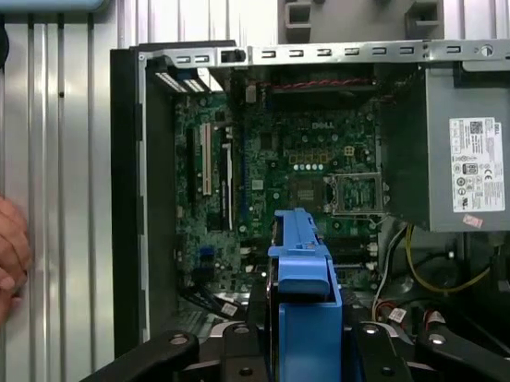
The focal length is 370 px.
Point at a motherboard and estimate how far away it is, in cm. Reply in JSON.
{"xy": [254, 158], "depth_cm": 44.8}
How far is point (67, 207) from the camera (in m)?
0.471
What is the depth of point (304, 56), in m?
0.290
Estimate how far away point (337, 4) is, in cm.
45.8
